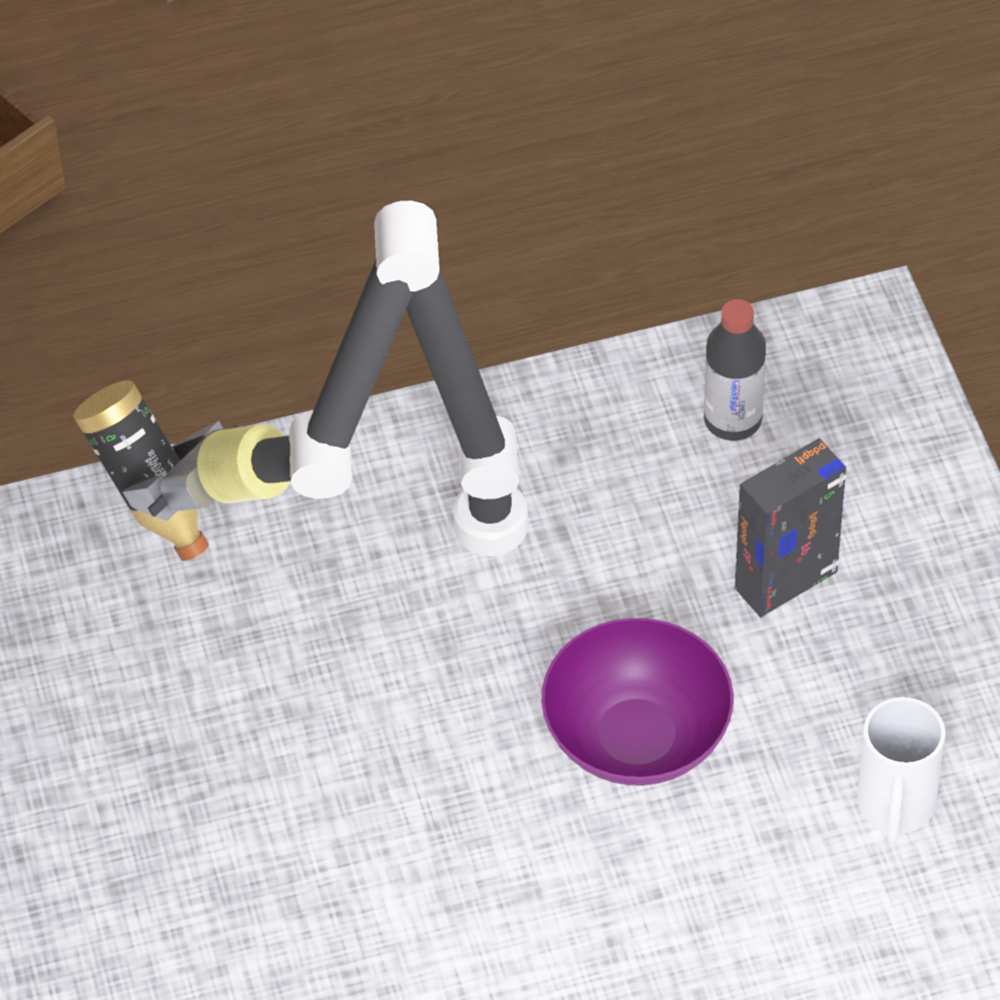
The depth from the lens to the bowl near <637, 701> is three hundred seventy centimetres.
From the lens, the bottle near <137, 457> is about three hundred sixty-eight centimetres away.
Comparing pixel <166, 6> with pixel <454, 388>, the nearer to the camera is pixel <454, 388>.
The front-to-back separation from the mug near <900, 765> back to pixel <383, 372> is one hundred forty-seven centimetres.
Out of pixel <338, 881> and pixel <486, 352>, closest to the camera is pixel <338, 881>.
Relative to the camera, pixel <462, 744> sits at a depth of three hundred sixty-eight centimetres.
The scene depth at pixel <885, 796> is three hundred fifty-eight centimetres.
